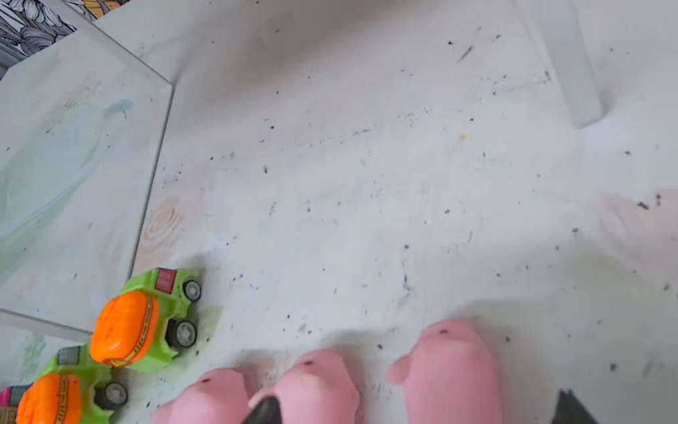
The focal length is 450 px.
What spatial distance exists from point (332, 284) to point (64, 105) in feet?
1.496

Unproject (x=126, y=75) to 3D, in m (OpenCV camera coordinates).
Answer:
(-0.204, -0.129, 0.477)

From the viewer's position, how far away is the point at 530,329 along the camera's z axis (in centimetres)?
15.2

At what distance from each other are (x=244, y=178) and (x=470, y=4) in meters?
0.166

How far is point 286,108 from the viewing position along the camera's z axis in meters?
0.295

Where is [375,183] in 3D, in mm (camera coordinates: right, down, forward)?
(20, -13, 223)

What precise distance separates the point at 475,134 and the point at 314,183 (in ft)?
0.304

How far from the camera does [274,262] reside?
0.242m

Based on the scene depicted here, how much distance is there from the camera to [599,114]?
0.527 feet

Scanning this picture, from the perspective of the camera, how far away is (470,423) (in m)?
0.131

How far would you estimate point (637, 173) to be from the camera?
148mm

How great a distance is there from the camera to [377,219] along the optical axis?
0.698 ft

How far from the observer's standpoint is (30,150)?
53.2cm

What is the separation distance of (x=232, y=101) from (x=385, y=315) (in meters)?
0.211

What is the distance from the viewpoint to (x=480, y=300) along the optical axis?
0.167 metres

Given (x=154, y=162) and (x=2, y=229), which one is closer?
(x=154, y=162)

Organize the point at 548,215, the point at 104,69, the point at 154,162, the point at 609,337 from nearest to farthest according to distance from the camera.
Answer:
the point at 609,337 < the point at 548,215 < the point at 154,162 < the point at 104,69

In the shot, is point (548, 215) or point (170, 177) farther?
point (170, 177)

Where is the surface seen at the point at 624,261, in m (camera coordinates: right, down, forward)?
(0.097, 0.016, 0.141)

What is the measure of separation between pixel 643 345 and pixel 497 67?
5.18 inches

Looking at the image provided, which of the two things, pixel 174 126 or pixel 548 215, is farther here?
pixel 174 126

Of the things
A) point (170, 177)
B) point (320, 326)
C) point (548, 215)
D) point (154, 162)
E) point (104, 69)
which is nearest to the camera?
point (548, 215)

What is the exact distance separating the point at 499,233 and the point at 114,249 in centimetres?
26.9
